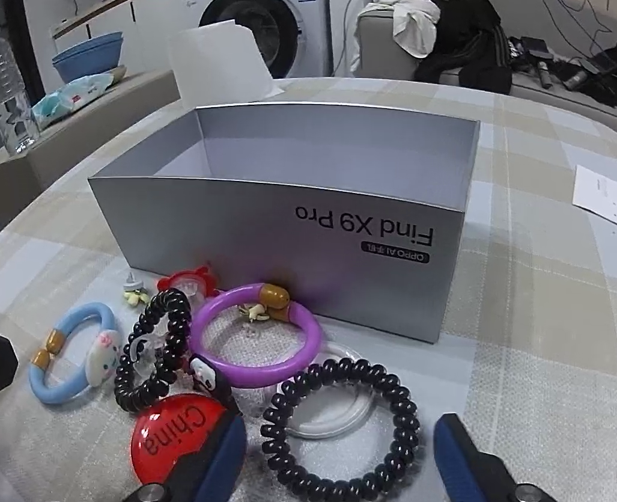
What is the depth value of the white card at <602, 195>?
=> About 230 mm.
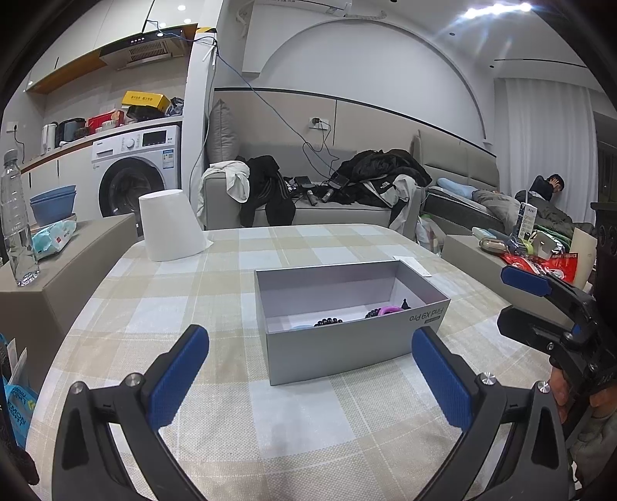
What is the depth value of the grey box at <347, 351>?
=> About 188 mm.
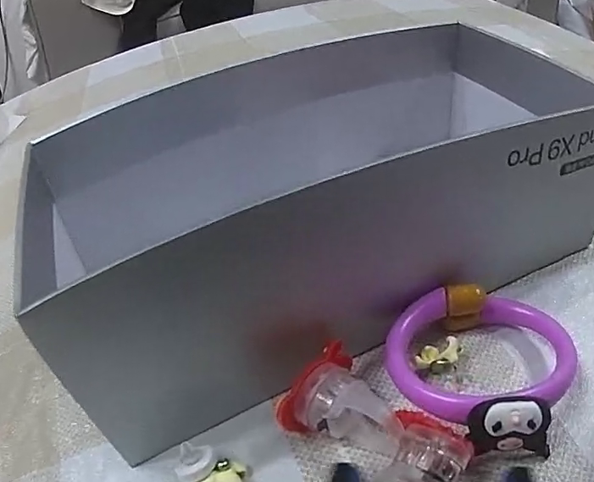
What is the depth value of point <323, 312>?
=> About 133 mm.
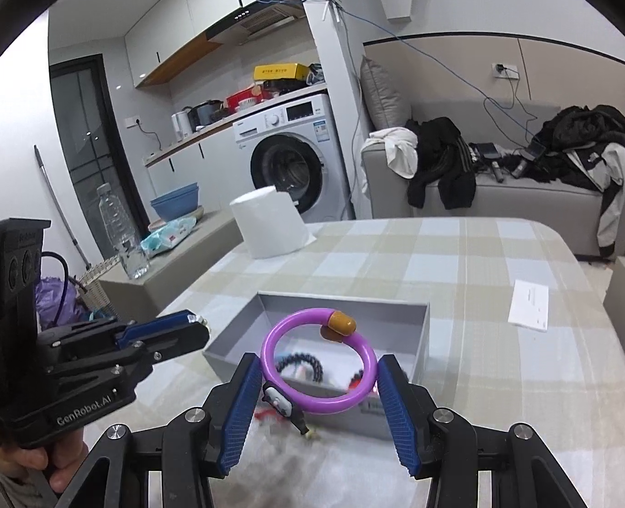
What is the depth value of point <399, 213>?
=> About 1173 mm.
